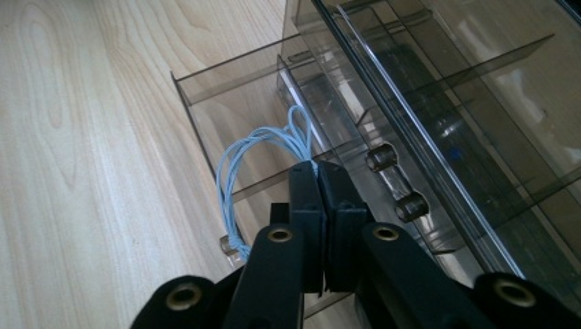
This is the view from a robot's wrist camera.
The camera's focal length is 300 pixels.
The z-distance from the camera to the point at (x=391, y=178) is 133 mm.
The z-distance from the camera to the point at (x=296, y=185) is 92 mm.
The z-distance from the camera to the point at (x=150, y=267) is 188 mm.
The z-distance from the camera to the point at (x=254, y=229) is 202 mm.
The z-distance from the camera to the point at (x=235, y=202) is 207 mm.
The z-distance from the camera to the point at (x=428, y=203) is 125 mm.
